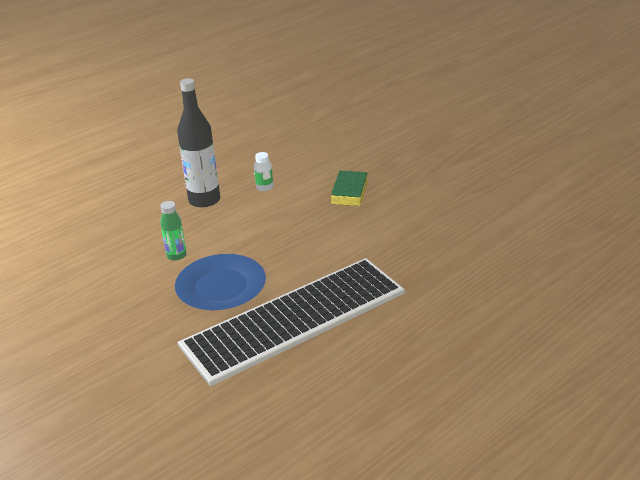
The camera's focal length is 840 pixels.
Of the two, the bottle at (263, 172) and the point at (214, 376), which is closest to the camera?
Answer:
the point at (214, 376)
Which one is closer to the lens, the point at (488, 211) or the point at (236, 354), in this image?
Answer:
the point at (236, 354)
The point at (41, 76) or the point at (621, 300): which one is farther away from the camera?
Answer:
the point at (41, 76)
